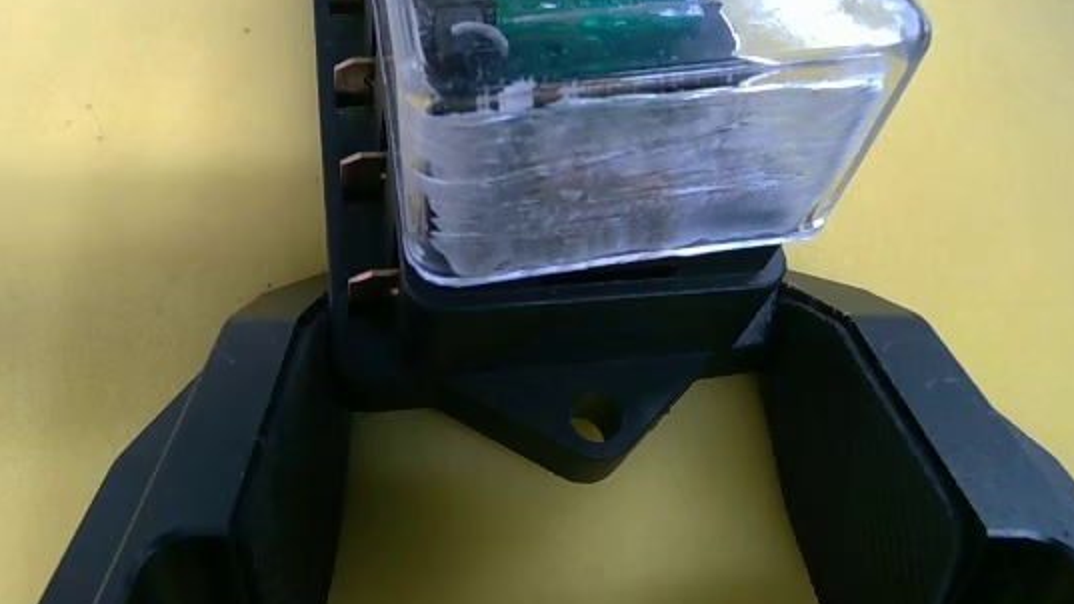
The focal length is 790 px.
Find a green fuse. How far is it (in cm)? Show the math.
Pixel: (567, 31)
Edge pixels: (503, 32), (699, 32)
Size in pixels = 699 - 503 = 196 px
True size ≈ 1.7 cm
Distance from the camera = focal length · true size / size in pixels = 790 · 1.7 / 196 = 6.9 cm
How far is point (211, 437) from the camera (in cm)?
6.4
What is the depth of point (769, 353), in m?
0.09
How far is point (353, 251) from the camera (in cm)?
8.5
